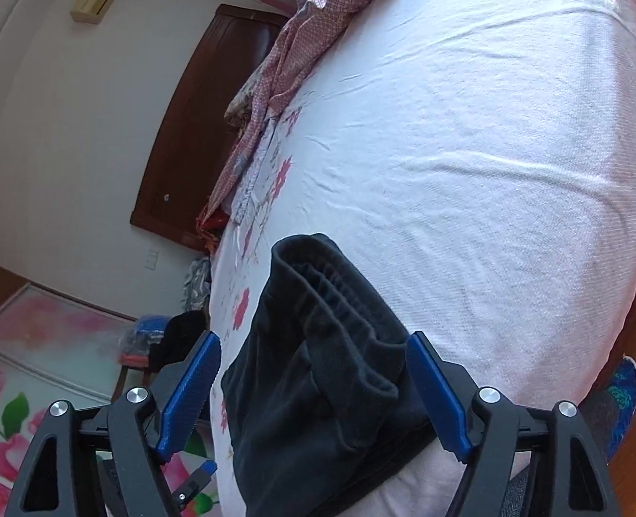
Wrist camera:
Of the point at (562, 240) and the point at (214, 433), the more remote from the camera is the point at (214, 433).
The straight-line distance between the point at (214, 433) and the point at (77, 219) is two hundred three centimetres.
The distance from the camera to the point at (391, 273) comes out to twenty-two centimetres.
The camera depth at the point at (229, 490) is thirty-eight centimetres.
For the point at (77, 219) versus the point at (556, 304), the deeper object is the point at (77, 219).
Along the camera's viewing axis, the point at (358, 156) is thirty-two centimetres out.
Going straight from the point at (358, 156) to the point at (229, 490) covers fifty-six centimetres.
